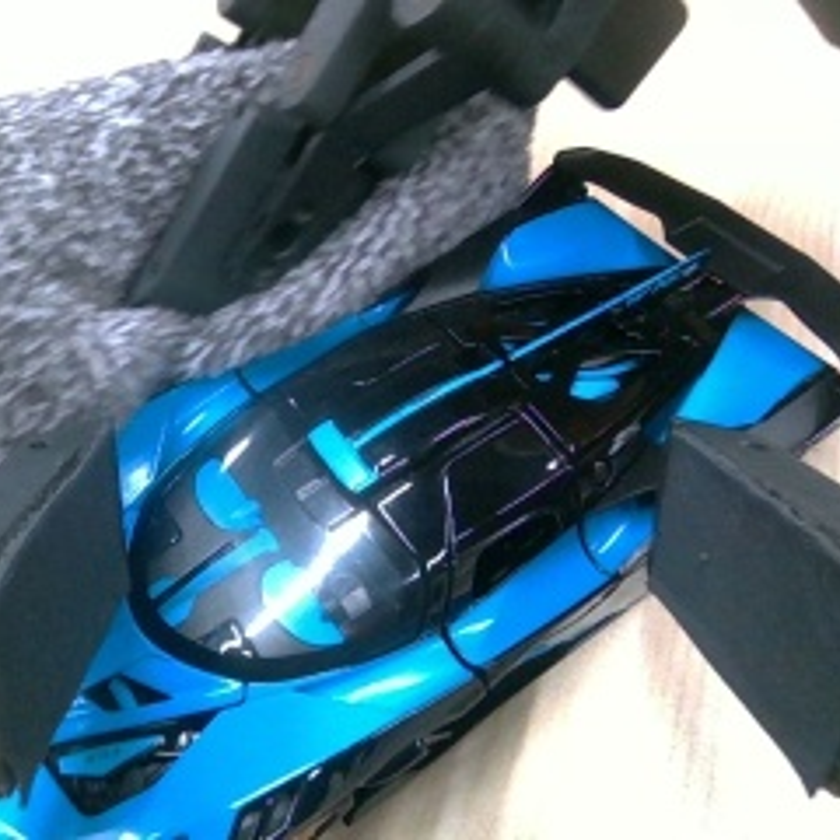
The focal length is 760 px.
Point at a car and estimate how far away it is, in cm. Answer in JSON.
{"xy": [390, 484], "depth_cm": 9.9}
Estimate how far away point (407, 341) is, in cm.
11.3
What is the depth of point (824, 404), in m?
0.11
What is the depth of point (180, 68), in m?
0.11
